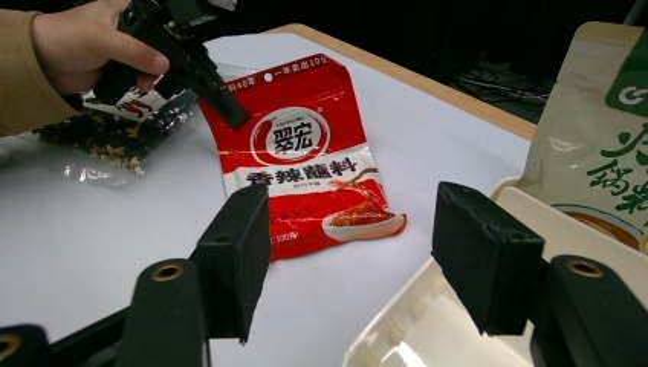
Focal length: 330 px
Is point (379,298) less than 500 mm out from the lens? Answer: Yes
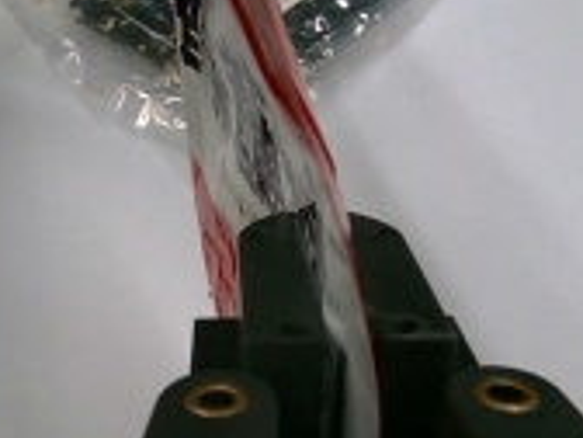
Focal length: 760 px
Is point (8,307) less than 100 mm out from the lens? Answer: No
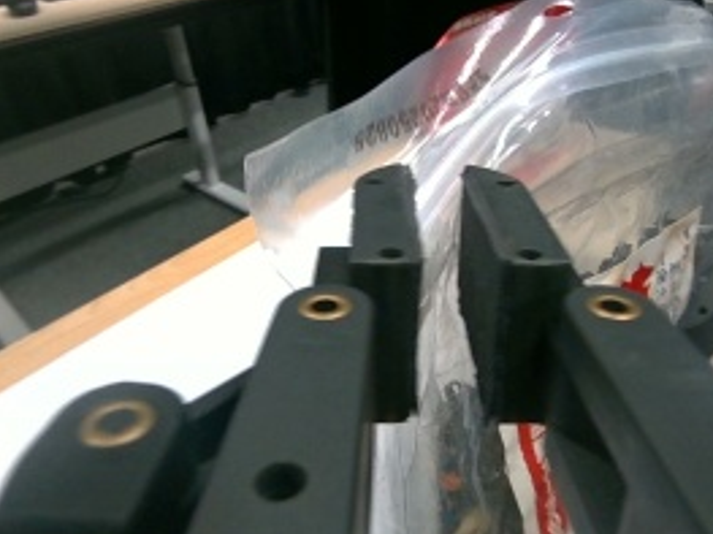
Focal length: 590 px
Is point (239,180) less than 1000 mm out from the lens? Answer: No
